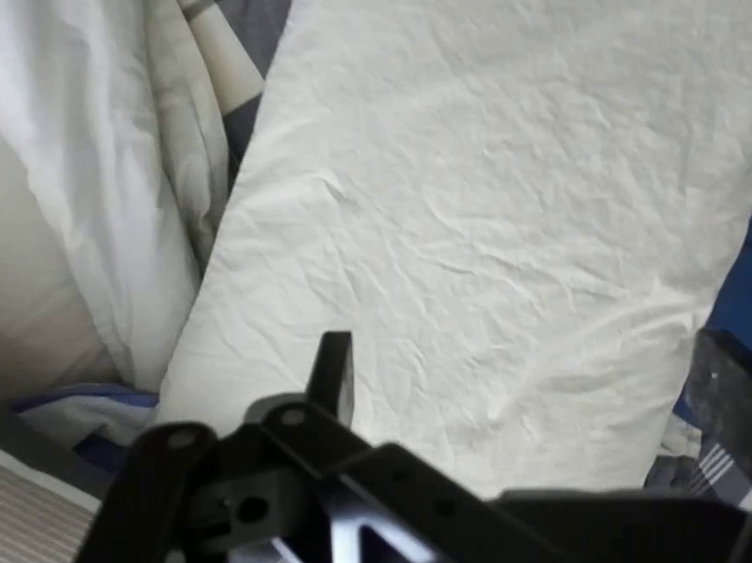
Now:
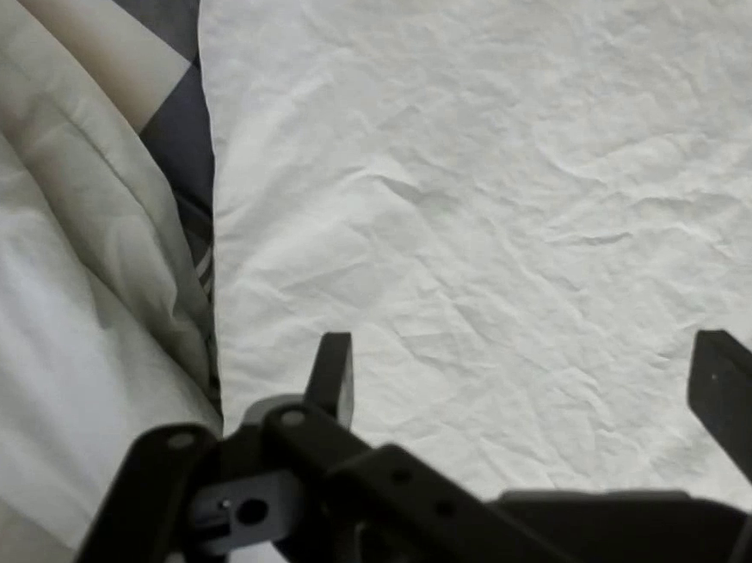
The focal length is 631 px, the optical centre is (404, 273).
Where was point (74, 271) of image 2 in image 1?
[156, 172]
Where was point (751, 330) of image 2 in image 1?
[547, 373]
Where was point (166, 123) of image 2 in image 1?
[240, 115]
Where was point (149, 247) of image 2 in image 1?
[203, 177]
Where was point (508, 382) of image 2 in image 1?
[363, 330]
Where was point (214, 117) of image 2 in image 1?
[257, 119]
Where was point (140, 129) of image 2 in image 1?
[225, 113]
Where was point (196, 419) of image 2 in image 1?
[189, 280]
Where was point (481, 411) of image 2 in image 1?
hidden
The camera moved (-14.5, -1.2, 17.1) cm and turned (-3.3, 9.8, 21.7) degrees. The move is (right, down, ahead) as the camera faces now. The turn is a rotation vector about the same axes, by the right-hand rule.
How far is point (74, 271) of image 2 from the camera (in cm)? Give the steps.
Same point in image 1: (156, 172)
Lens distortion: small
Without the rotation = (156, 172) rotated by (3.3, -9.8, -21.7) degrees = (-9, 255)
Shift in x = -9 - 74 = -83 px
Pixels from centre = -9 - 404 = -413 px
Depth = (focal length · move right - pixels from centre · move ahead) / shift = (631 · (-14.5) - (-413) · 17.1) / (-83) = (-9149.5 - (-7062.3)) / (-83) = -2087.2 / (-83) = 25.1 cm
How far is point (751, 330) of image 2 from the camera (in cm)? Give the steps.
Same point in image 1: (547, 373)
Lens distortion: small
Without the rotation = (547, 373) rotated by (3.3, -9.8, -21.7) degrees = (458, 297)
Shift in x = 458 - 751 = -293 px
Pixels from centre = 458 - 404 = 54 px
Depth = (focal length · move right - pixels from centre · move ahead) / shift = (631 · (-14.5) - 54 · 17.1) / (-293) = (-9149.5 - 923.4) / (-293) = -10072.9 / (-293) = 34.4 cm
